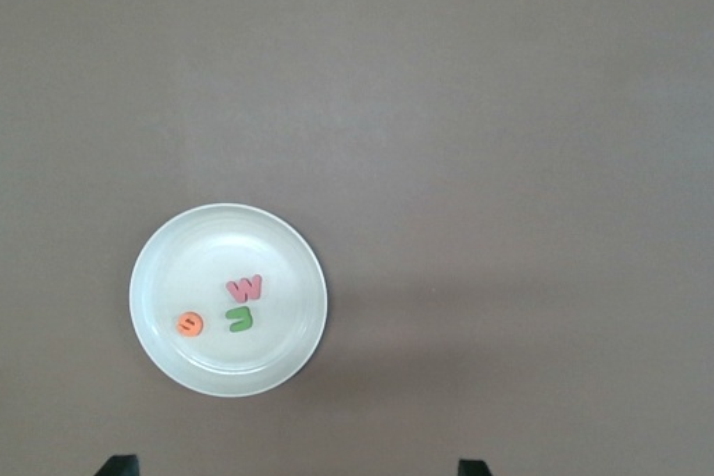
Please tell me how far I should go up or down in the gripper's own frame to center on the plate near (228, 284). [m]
0.003 up
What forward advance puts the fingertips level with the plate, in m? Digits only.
0.393
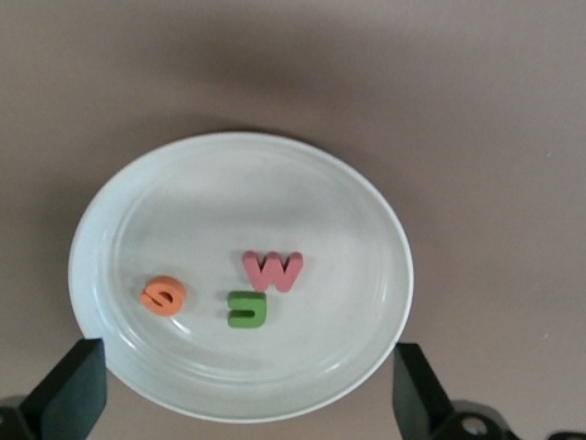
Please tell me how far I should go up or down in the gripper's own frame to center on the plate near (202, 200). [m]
0.030 up
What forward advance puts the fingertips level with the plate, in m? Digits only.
0.124
